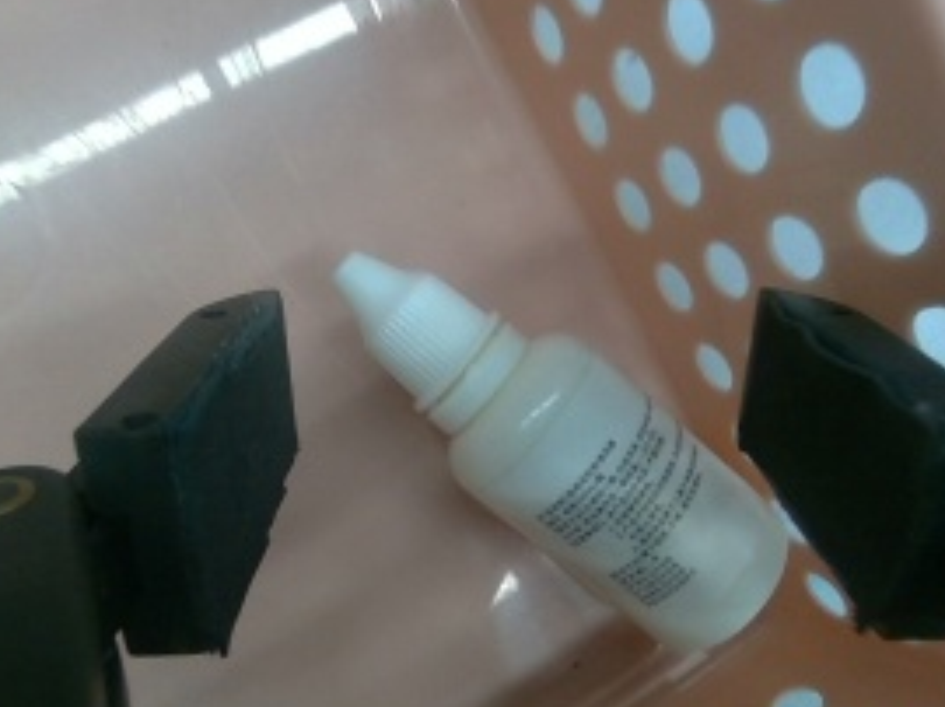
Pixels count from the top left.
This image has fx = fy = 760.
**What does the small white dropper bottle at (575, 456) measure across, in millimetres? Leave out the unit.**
28

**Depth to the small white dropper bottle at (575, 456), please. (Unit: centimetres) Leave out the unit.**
11.1

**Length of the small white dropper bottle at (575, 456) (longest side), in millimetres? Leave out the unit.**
83

